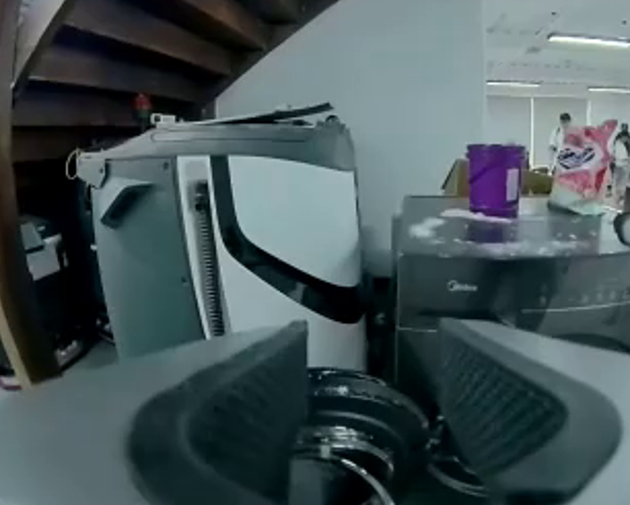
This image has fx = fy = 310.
(1) Need depth of the spot at (371, 38) from the camera. Measure in feet. Round it.
Solution: 5 feet
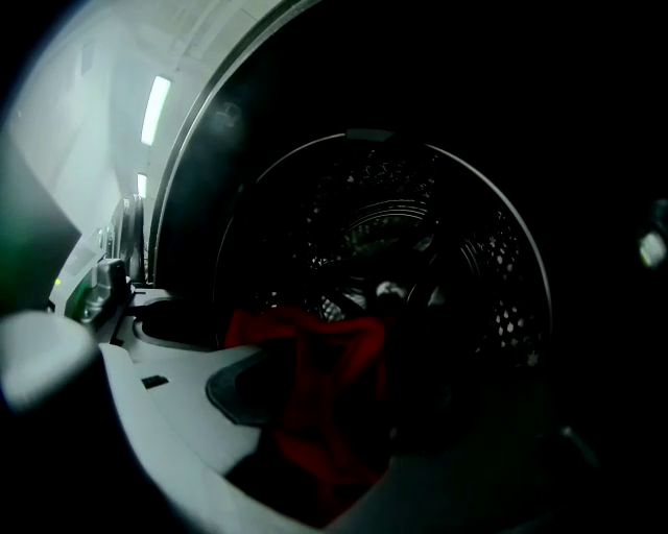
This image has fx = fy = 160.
(2) Need depth of the spot at (477, 252) from the camera. Measure in feet. Round it.
Solution: 1 foot
